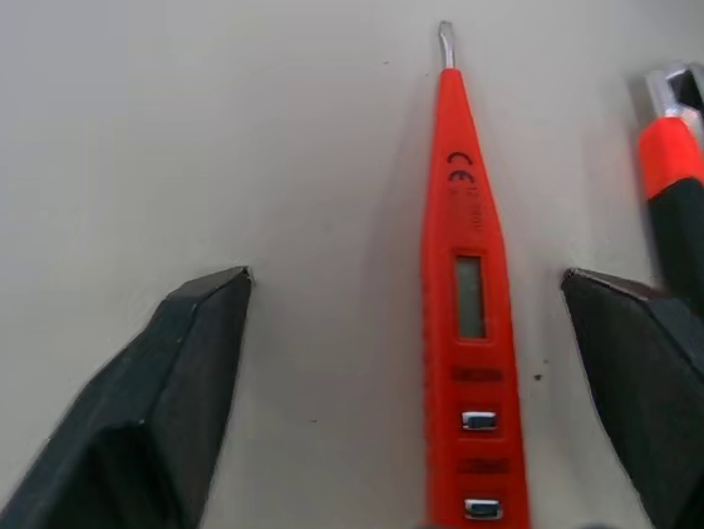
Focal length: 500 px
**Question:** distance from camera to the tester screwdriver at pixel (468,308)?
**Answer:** About 9.5 cm.

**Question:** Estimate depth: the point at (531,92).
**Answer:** Depth: 11.7 cm.

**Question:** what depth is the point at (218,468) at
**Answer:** Somewhere near 8.9 cm.

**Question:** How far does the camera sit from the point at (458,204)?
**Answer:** The camera is 10.2 cm from the point at (458,204).

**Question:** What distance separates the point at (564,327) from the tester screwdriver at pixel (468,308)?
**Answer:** 2.2 cm

